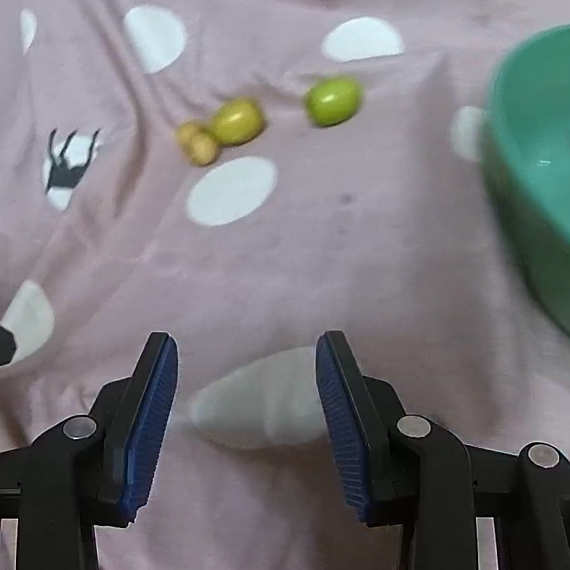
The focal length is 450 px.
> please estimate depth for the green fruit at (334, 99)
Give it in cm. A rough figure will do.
approx. 32 cm
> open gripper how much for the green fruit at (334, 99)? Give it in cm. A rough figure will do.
approx. 4 cm
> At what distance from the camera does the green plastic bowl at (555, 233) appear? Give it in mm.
approx. 118 mm
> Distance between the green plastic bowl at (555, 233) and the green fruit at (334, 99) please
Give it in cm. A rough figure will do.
approx. 22 cm
